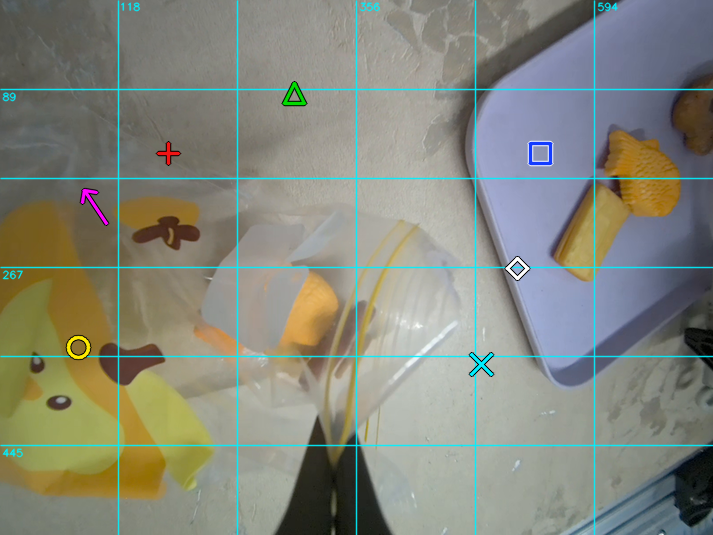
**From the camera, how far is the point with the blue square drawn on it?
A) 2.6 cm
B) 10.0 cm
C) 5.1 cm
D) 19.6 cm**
D) 19.6 cm

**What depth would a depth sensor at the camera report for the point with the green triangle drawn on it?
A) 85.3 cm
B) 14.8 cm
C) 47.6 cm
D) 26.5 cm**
B) 14.8 cm

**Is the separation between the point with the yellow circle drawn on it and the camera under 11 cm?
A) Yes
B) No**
B) No

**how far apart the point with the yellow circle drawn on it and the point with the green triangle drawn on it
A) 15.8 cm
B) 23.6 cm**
A) 15.8 cm

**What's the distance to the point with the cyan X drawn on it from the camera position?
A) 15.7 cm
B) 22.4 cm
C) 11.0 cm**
B) 22.4 cm

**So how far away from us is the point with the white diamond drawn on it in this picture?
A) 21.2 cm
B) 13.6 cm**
A) 21.2 cm

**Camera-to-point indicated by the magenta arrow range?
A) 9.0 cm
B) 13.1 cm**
B) 13.1 cm

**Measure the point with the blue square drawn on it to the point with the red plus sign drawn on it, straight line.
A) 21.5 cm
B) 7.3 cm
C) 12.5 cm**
A) 21.5 cm

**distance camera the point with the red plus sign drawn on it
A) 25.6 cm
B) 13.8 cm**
B) 13.8 cm

